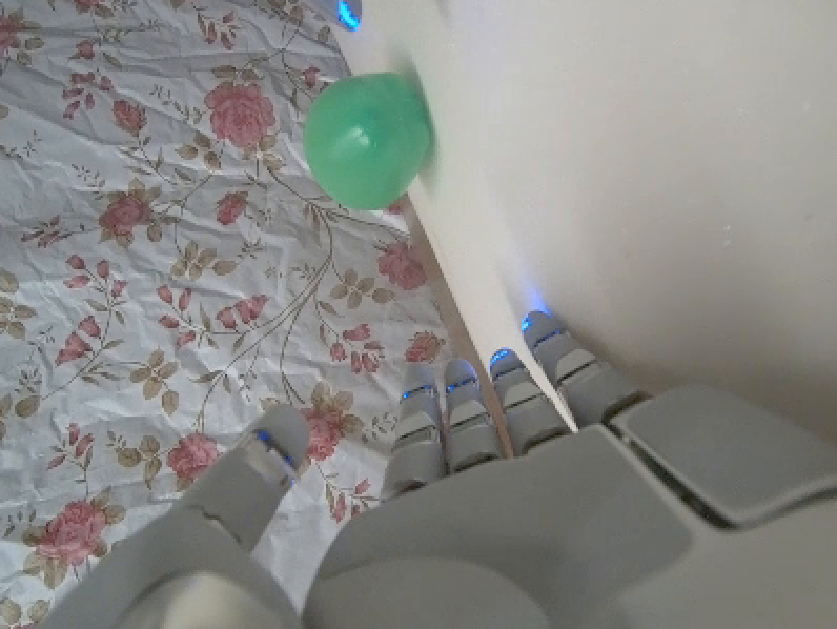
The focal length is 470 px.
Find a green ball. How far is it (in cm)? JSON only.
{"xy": [366, 133], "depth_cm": 24.7}
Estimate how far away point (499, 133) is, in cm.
18.1
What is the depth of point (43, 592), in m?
0.437
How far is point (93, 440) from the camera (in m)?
0.482
